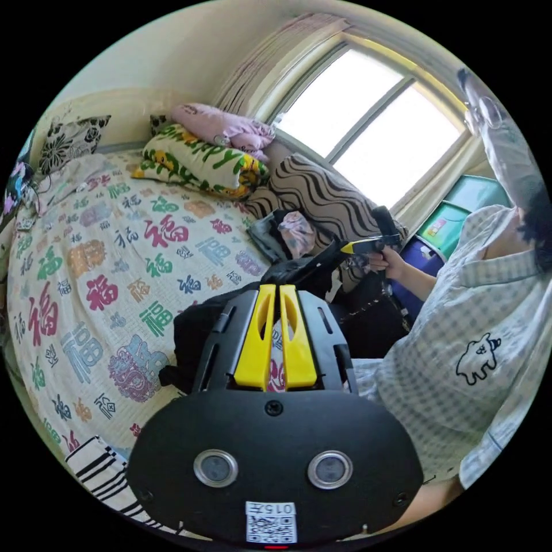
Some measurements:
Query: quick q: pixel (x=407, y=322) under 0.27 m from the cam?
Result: no
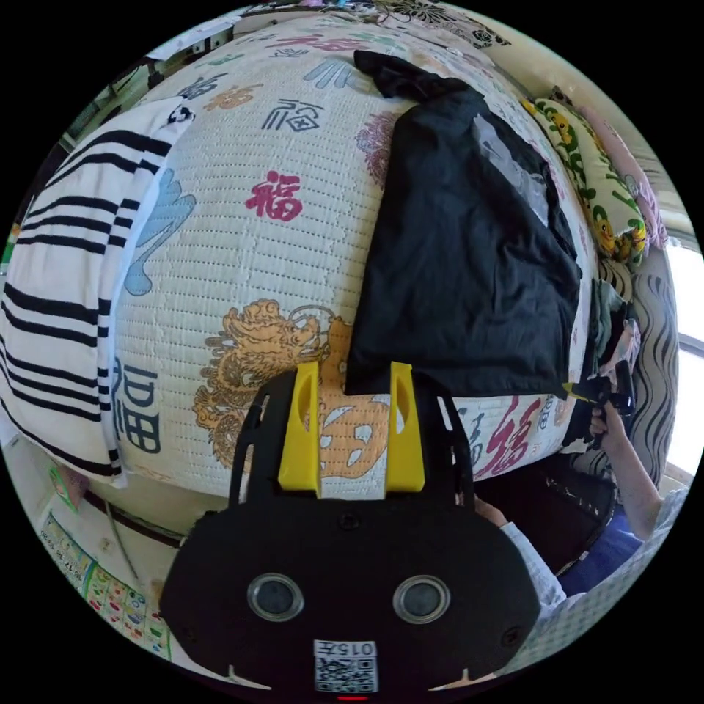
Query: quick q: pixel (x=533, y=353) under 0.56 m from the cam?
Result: yes
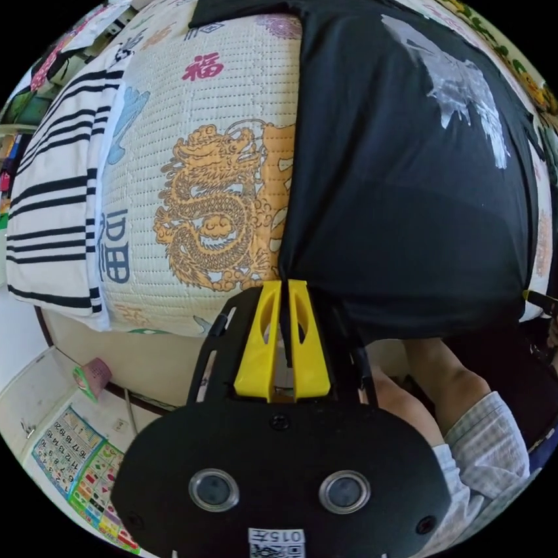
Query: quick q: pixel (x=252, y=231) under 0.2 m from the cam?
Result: yes
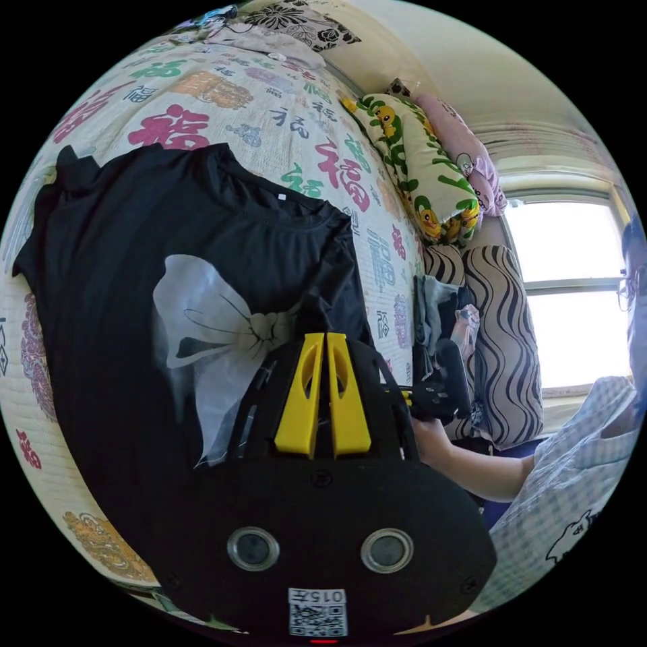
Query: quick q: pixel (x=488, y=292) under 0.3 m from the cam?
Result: no
